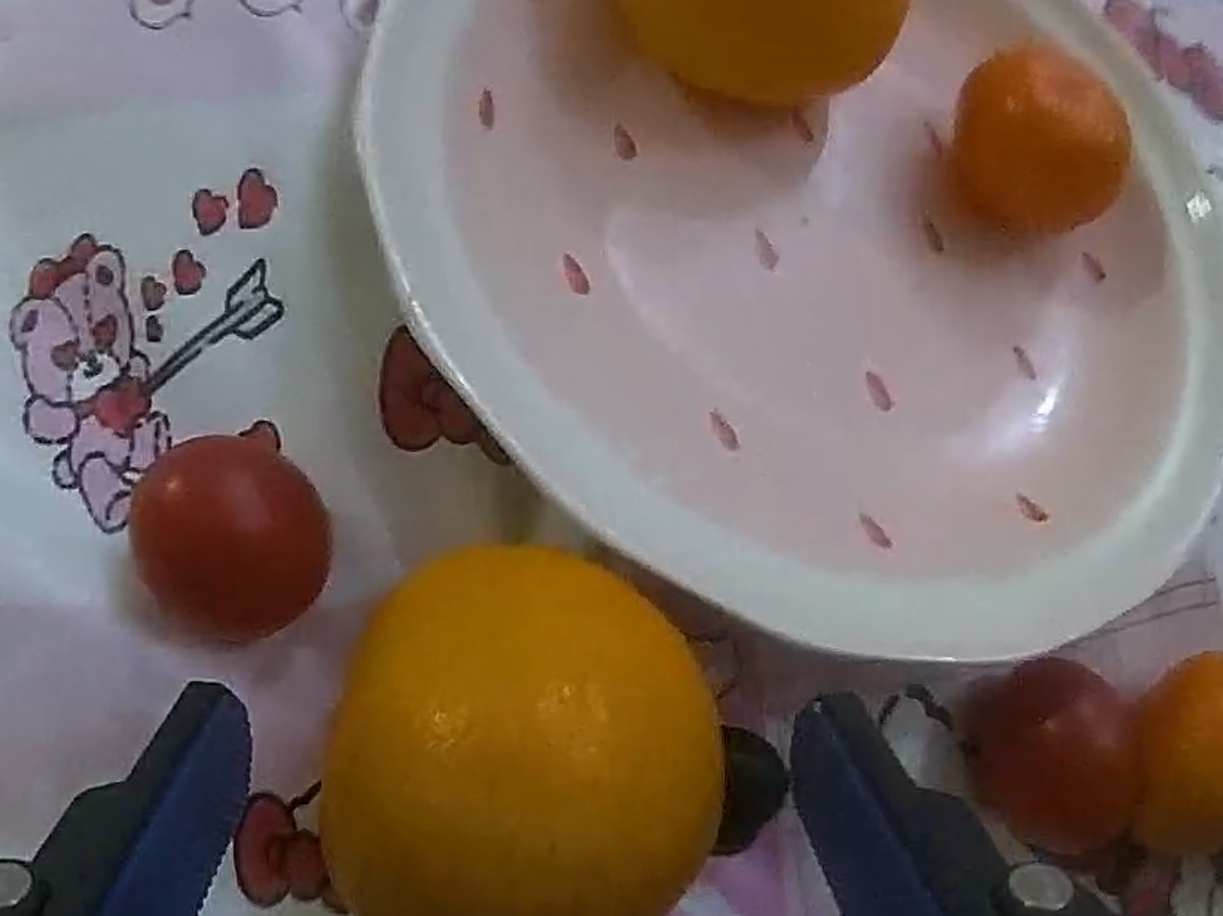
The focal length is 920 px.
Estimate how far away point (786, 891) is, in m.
0.15
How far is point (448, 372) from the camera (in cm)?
13.5
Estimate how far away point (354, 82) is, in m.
0.17
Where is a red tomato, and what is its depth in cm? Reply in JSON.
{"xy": [226, 519], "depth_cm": 13.0}
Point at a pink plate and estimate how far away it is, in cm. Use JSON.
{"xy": [880, 426], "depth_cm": 17.2}
